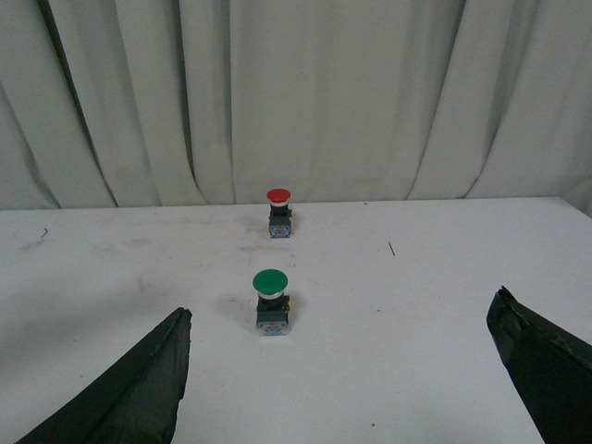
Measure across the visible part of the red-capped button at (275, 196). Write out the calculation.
Physical size ≈ 3.6 cm
Opposite edges: (266, 196), (289, 196)
Size in the image = 289 − 266 = 23 px
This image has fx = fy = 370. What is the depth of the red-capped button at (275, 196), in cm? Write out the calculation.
Depth = focal length × physical size / size in the image = 370 × 3.6 / 23 = 57.9 cm
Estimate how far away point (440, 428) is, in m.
0.34
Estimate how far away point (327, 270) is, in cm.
53.7
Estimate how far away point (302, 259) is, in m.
0.56
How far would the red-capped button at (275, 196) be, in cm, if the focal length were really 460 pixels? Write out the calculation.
Depth = focal length × physical size / size in the image = 460 × 3.6 / 23 = 72.0 cm
